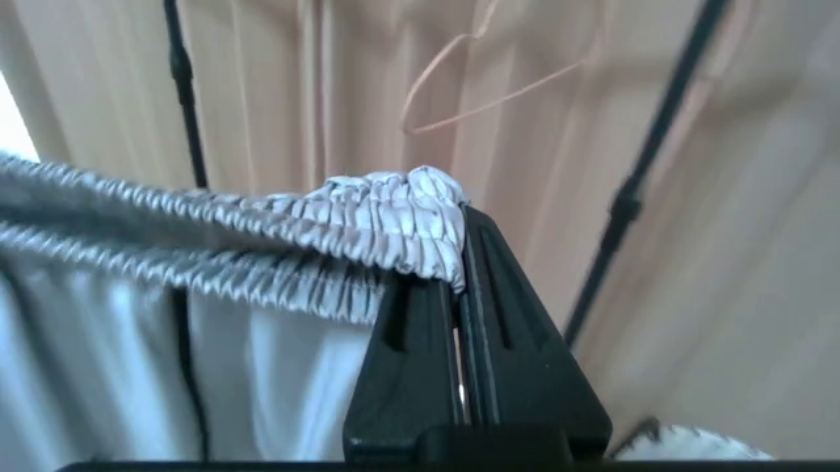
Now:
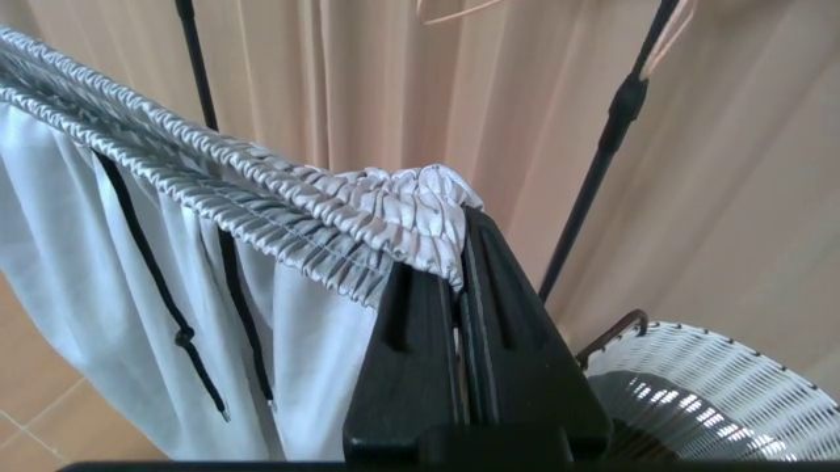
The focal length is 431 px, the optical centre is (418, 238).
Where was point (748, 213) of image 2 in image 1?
[757, 303]
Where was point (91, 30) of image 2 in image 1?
[100, 111]
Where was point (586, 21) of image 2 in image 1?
[581, 116]
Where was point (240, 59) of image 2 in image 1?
[242, 141]
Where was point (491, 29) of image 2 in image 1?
[488, 121]
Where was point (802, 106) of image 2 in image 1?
[803, 201]
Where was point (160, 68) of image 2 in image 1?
[164, 147]
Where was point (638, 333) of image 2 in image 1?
[652, 442]
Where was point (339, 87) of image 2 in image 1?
[337, 170]
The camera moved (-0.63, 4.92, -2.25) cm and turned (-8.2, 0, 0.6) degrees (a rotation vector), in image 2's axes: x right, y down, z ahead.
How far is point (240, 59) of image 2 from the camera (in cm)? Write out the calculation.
Same point in image 1: (242, 141)
Lens distortion: small
Without the rotation = (242, 141) rotated by (8.2, 0, -0.6) degrees = (233, 76)
Disparity in y = 76 - 59 = 17 px
Pixels from centre = 76 - 238 = -162 px
Depth = (focal length * move down - pixels from centre * move ahead) / disparity = (431 * 4.92 - (-162) * (-2.25)) / 17 = (2120.52 - 364.5) / 17 = 1756.02 / 17 = 103.3 cm
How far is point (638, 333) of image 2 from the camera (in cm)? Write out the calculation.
Same point in image 1: (652, 442)
Lens distortion: small
Without the rotation = (652, 442) rotated by (8.2, 0, -0.6) degrees = (641, 369)
Disparity in y = 369 - 333 = 36 px
Pixels from centre = 369 - 238 = 131 px
Depth = (focal length * move down - pixels from centre * move ahead) / disparity = (431 * 4.92 - 131 * (-2.25)) / 36 = (2120.52 - (-294.75)) / 36 = 2415.27 / 36 = 67.1 cm
